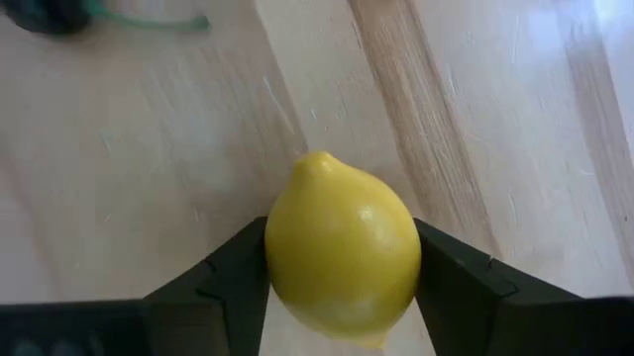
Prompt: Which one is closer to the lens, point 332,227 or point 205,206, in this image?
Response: Point 332,227

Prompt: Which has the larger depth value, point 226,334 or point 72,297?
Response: Point 72,297

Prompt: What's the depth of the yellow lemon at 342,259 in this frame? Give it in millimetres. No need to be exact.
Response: Approx. 79 mm

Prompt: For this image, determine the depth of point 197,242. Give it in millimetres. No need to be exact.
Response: Approx. 109 mm

